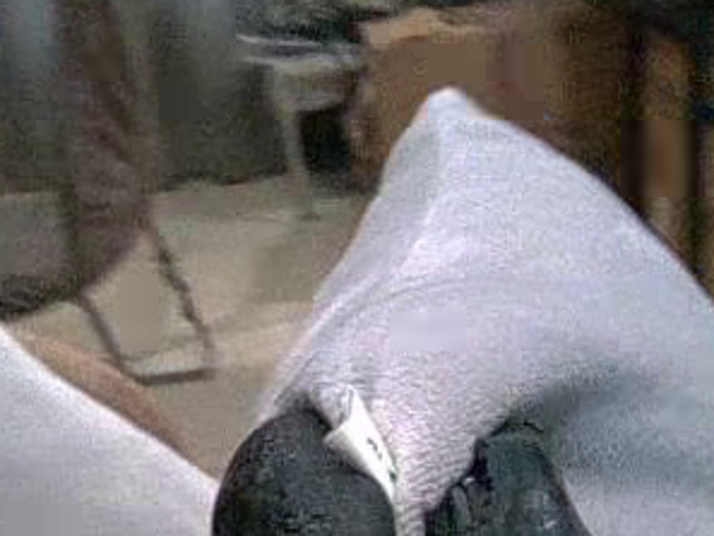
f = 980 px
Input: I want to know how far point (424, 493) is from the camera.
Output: 79 mm
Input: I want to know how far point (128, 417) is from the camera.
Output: 712 mm
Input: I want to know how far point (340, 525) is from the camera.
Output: 71 mm
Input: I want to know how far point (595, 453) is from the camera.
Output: 113 mm
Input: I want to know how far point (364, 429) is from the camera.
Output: 82 mm
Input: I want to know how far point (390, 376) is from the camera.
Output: 90 mm
